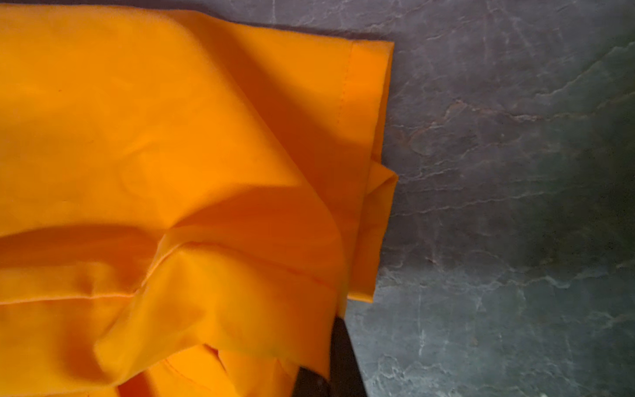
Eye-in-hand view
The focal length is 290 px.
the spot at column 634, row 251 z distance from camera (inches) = 5.9
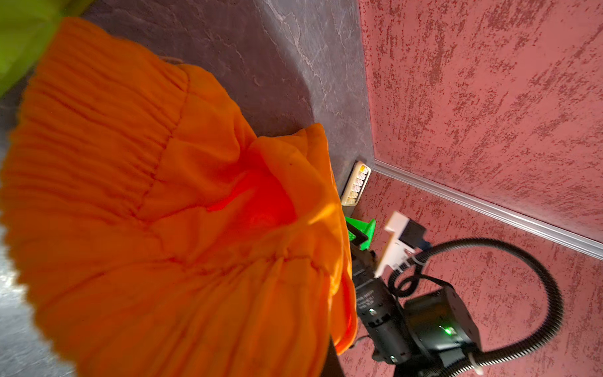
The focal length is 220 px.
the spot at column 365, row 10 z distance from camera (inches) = 14.2
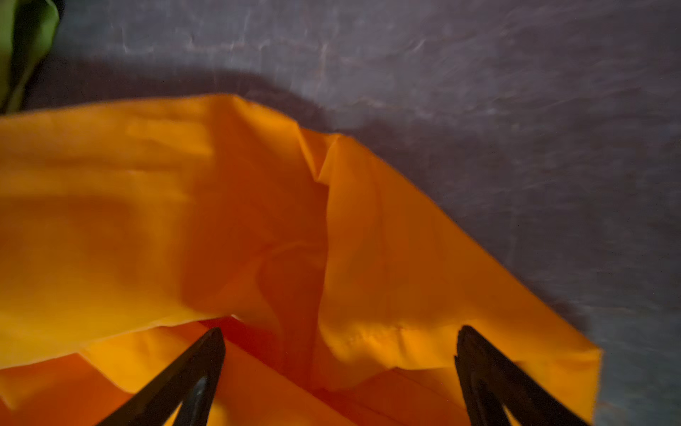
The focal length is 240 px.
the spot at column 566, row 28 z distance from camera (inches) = 6.1
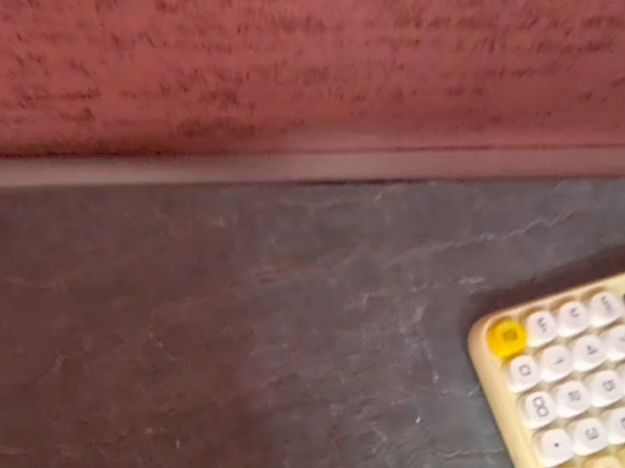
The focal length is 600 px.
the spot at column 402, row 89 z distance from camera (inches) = 14.7
